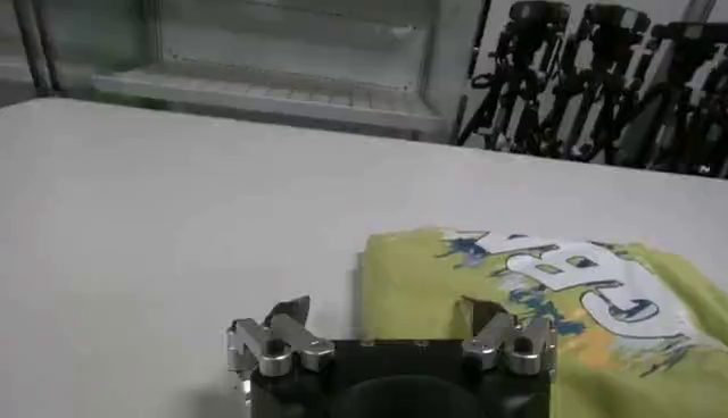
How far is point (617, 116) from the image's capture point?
1.353m

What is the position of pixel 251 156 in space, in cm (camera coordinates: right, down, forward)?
(-13.7, -7.0, 45.3)

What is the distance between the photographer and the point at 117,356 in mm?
189

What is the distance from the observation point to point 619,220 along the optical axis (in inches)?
16.98

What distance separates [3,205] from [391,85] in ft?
3.901

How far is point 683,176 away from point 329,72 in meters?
1.038

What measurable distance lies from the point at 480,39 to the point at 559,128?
51.6cm

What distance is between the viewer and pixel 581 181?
542 mm

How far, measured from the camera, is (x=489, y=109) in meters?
1.218

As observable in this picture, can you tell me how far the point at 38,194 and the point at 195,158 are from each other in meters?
0.145

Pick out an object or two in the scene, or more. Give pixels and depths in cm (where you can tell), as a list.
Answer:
- fabric (385, 314): 22.9 cm
- clothes (547, 295)

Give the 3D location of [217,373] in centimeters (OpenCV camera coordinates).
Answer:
(-7.4, 8.0, 18.8)

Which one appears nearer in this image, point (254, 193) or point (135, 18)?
point (254, 193)

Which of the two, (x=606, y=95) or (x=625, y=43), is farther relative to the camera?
(x=606, y=95)

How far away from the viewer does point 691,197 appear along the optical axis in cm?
54.4

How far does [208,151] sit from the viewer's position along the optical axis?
445mm

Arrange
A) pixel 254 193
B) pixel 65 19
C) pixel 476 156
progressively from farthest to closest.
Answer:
1. pixel 65 19
2. pixel 476 156
3. pixel 254 193

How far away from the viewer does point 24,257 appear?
244 mm
